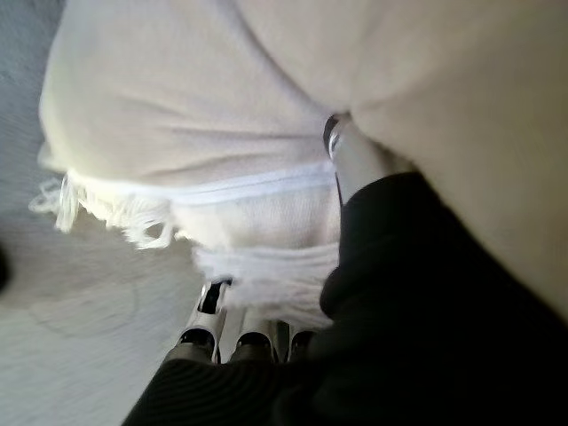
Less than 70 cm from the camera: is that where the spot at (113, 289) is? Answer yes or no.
Yes
